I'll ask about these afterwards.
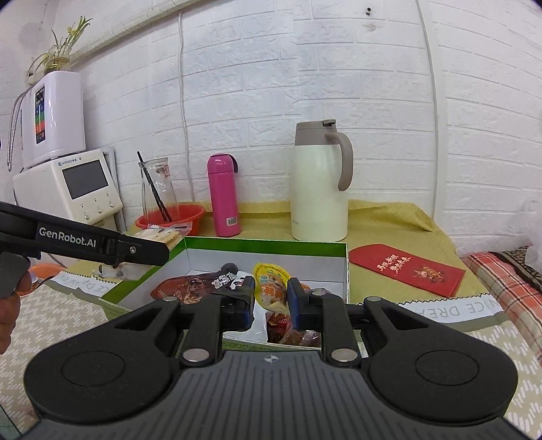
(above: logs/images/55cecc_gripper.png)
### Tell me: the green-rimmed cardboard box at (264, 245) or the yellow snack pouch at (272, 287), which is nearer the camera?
the yellow snack pouch

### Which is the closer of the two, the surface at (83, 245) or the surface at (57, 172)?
the surface at (83, 245)

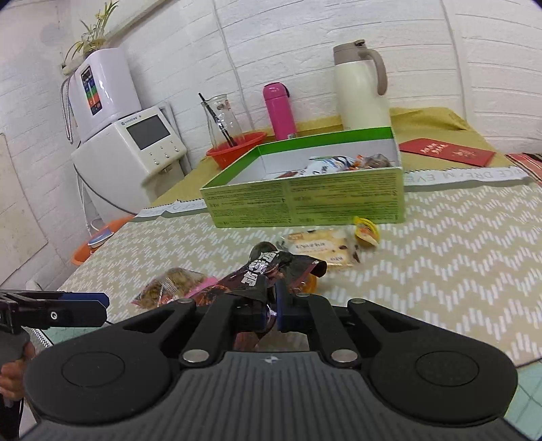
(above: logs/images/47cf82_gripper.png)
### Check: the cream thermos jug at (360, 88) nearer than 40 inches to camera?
yes

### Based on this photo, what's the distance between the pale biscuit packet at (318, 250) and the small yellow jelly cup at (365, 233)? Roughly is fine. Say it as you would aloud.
two inches

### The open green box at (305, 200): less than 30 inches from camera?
yes

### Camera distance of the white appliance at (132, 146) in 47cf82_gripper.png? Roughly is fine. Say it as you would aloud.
twenty-seven inches

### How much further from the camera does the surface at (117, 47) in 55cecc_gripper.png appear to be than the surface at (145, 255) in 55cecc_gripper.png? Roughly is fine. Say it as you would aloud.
seventeen inches

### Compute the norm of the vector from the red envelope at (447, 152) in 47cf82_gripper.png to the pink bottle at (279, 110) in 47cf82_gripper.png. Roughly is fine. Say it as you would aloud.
seventeen inches

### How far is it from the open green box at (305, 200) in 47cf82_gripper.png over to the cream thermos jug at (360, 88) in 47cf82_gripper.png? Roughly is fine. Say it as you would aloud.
fifteen inches

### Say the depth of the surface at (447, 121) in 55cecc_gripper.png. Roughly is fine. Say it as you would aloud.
nineteen inches

